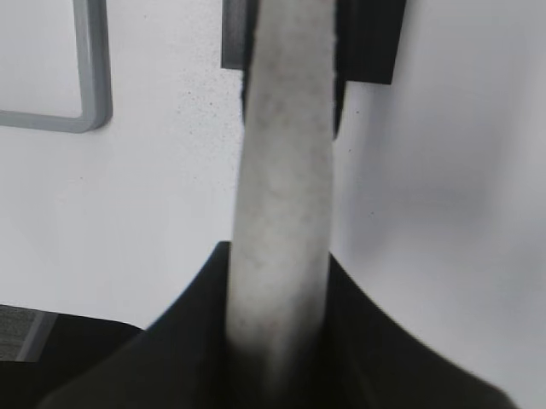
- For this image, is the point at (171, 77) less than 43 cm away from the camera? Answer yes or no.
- yes
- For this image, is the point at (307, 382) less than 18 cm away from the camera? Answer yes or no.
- yes
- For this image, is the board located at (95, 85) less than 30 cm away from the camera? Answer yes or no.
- yes
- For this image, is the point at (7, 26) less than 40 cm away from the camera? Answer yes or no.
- yes
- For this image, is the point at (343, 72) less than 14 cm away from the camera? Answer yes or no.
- no
